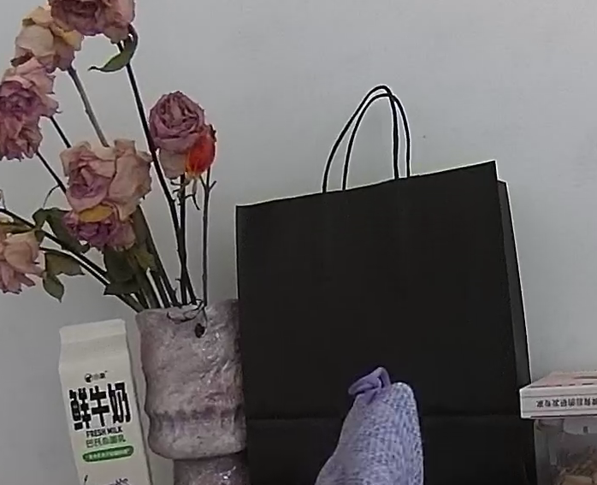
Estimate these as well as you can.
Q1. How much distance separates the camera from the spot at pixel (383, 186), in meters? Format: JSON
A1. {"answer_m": 0.550}

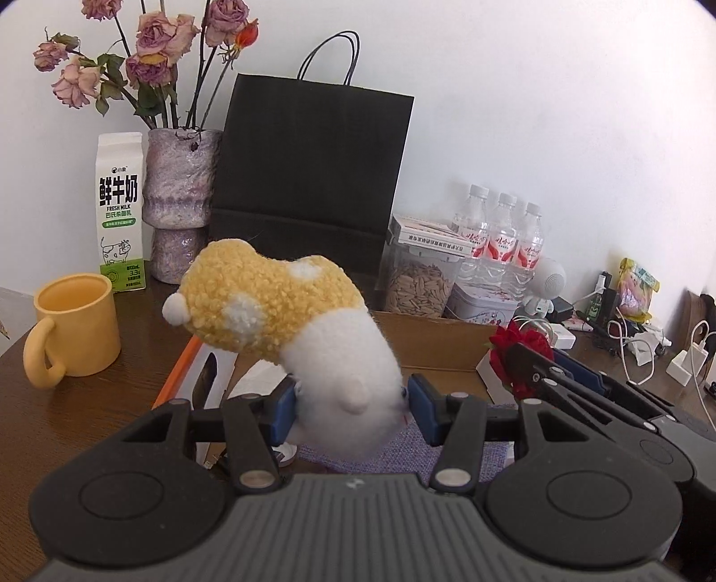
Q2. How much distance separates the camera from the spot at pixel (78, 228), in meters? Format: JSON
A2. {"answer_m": 0.512}

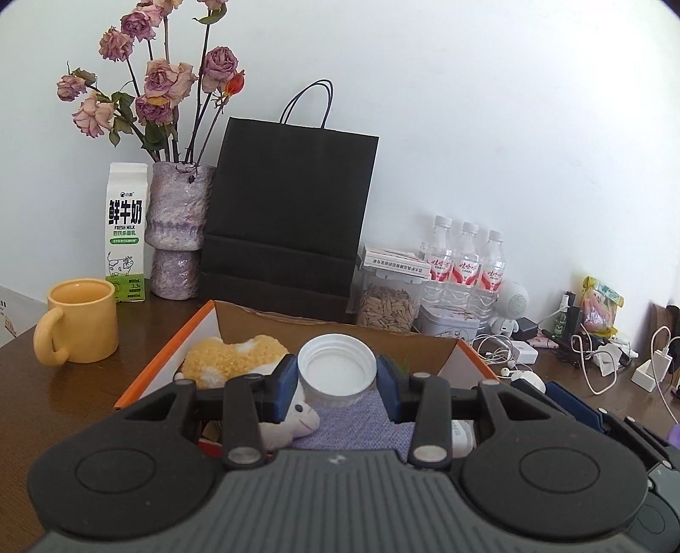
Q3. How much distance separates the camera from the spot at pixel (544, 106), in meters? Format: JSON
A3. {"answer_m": 0.548}

